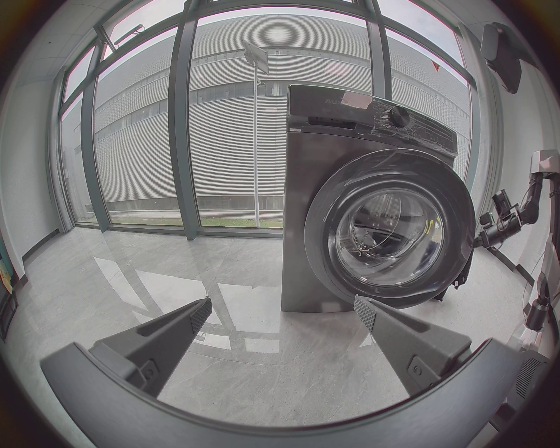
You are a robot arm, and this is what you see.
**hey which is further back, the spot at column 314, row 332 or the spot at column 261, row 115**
the spot at column 261, row 115

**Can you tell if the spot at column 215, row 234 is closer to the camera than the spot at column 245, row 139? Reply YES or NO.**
NO

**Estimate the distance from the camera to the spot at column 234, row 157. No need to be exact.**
about 1053mm

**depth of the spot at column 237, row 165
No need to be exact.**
about 1079mm

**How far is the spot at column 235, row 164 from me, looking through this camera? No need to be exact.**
about 1080mm

